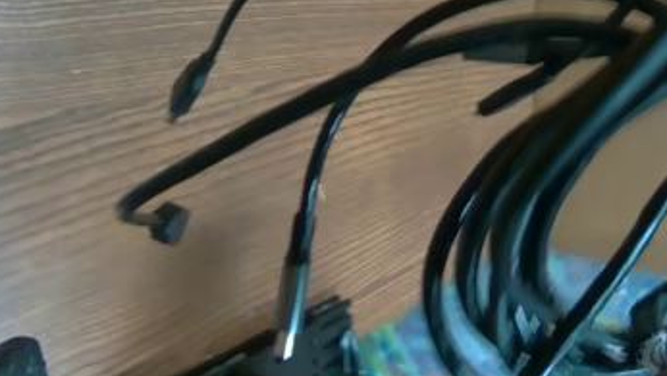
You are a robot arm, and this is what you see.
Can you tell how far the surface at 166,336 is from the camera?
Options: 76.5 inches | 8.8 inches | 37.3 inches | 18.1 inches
18.1 inches

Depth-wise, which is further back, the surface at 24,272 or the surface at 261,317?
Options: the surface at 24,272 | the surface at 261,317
the surface at 261,317

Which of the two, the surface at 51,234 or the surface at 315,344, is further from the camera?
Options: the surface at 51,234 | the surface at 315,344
the surface at 315,344

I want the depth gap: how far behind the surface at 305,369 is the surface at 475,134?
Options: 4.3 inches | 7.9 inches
7.9 inches

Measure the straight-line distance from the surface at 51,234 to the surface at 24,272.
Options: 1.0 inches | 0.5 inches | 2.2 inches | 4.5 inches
1.0 inches

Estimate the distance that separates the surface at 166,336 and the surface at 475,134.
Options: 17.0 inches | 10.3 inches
17.0 inches

